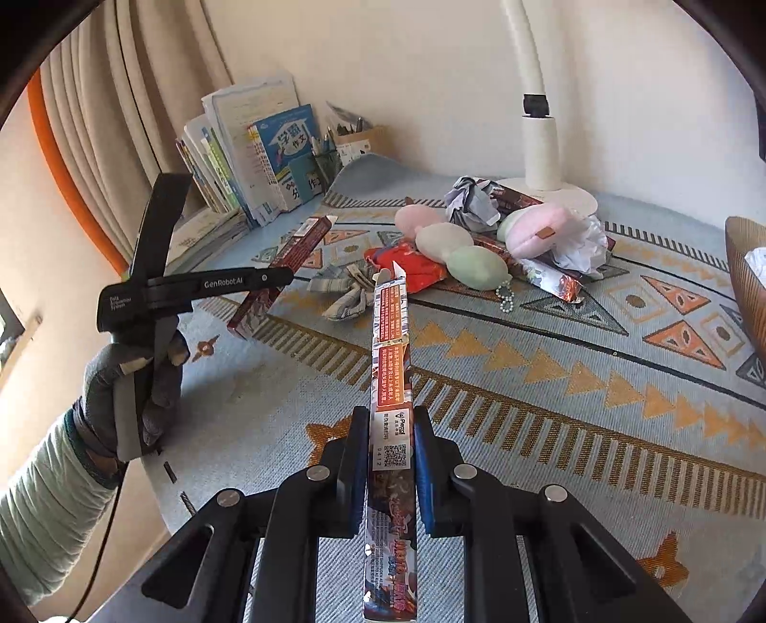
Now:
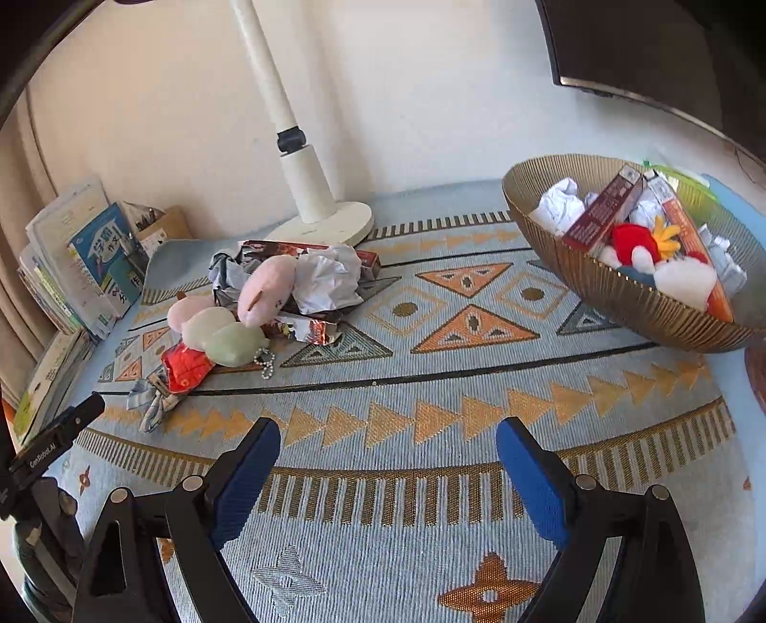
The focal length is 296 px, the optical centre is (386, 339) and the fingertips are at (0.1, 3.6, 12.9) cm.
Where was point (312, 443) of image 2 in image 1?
[555, 388]
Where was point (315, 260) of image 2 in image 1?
[587, 223]
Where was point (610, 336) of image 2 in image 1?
[763, 393]
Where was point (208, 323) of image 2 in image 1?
[449, 237]
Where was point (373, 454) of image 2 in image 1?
[610, 415]
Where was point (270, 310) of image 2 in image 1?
[541, 249]
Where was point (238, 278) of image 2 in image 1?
[484, 208]
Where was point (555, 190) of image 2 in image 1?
[758, 251]
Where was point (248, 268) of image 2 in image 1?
[491, 203]
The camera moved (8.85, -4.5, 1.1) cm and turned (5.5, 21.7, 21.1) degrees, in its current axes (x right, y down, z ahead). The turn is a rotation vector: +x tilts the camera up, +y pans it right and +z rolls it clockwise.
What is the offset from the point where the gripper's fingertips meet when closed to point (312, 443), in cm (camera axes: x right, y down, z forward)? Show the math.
Same point in image 1: (555, 388)
Lens distortion: too large to triangulate
Depth ~ 16.6 cm
Right of the camera ~ -4.4 cm
Down from the camera ~ 6.2 cm
From the fingertips = (right, down, depth) - fingertips = (-4.4, 6.2, 16.6) - (0.1, 3.6, 12.9) = (-4.5, 2.6, 3.7) cm
If I closed now, would that point be between the fingertips? no
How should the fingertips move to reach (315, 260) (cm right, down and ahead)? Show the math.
Same point in image 1: (587, 223)
Lens distortion: too large to triangulate
Depth ~ 20.1 cm
Right of the camera ~ -5.0 cm
Down from the camera ~ -5.6 cm
From the fingertips = (right, down, depth) - fingertips = (-5.0, -5.6, 20.1) - (0.1, 3.6, 12.9) = (-5.1, -9.2, 7.2) cm
If I closed now, would that point be between the fingertips? no
